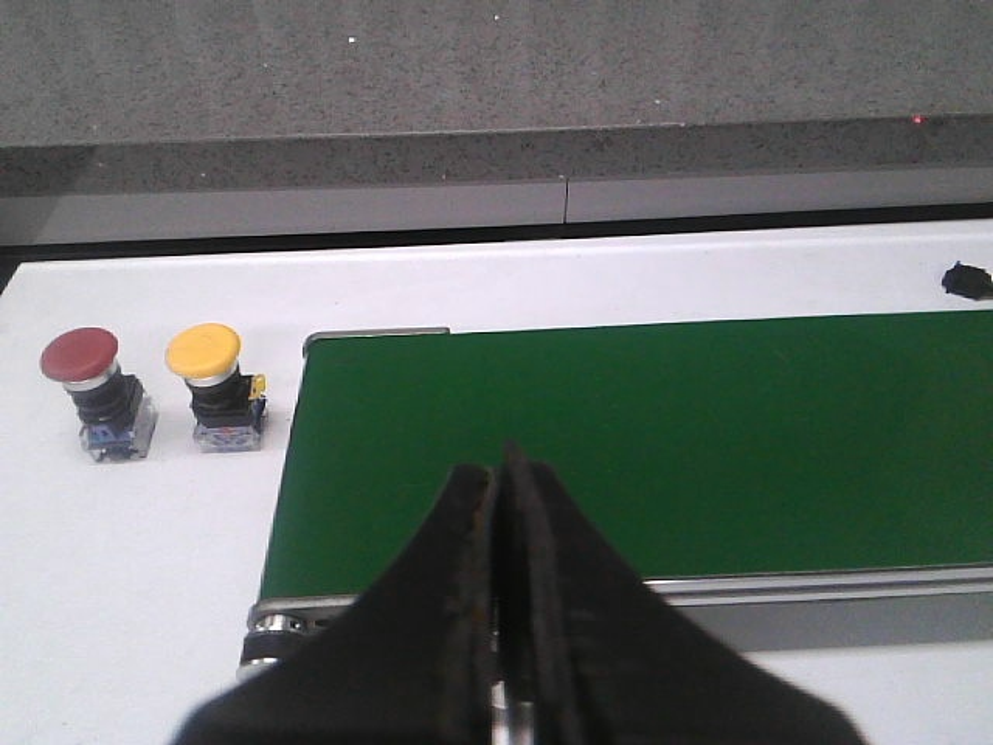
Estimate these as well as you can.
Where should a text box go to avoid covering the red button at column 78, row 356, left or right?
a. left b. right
b
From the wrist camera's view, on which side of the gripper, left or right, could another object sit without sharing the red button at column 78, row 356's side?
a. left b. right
b
